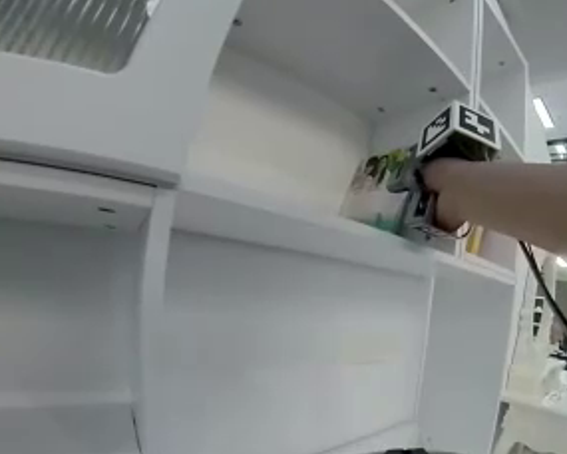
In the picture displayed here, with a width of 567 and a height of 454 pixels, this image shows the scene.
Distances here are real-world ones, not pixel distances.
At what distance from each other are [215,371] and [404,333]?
0.481m

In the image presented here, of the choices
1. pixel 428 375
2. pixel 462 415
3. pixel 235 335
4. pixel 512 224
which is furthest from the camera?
pixel 428 375

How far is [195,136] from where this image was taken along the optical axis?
504mm

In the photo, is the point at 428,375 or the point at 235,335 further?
the point at 428,375

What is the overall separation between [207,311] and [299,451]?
0.345 m

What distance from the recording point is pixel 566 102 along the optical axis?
3480mm

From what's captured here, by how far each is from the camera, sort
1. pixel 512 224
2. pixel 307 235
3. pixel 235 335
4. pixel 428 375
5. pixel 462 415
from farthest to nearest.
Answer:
pixel 428 375, pixel 462 415, pixel 235 335, pixel 307 235, pixel 512 224

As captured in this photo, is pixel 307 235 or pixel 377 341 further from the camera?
pixel 377 341

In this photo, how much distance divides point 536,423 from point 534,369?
326mm

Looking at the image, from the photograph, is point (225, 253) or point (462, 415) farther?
point (462, 415)

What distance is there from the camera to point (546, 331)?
143.0cm

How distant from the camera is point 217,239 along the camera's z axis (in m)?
0.513

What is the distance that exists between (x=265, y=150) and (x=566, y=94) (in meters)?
5.670

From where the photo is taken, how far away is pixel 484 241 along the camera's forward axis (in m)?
0.633

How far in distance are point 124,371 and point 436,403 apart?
74.1cm

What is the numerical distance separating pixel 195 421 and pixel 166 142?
0.435m

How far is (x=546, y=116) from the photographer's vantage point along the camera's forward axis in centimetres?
378.7

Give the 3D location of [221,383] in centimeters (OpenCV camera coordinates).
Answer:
(-11.7, 25.3, 48.4)

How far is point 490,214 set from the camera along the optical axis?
0.846 ft

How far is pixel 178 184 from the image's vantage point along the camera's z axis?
0.242 meters

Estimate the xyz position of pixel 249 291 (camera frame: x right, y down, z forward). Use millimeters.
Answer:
(-60, 108, 528)

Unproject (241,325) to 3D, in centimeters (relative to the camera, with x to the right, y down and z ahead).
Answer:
(-7.6, 16.3, 51.4)

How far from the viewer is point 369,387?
62.5 cm
